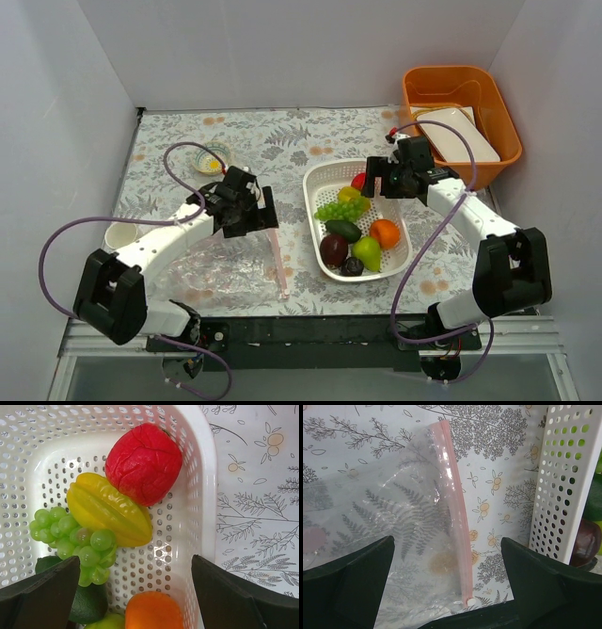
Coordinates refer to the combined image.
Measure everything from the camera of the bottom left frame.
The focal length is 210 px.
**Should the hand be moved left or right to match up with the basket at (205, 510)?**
Right!

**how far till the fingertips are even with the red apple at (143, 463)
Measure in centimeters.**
Looks like 6.4 cm.

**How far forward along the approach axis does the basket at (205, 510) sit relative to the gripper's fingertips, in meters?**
The basket at (205, 510) is 0.018 m ahead.

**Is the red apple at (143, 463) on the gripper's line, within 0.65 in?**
no

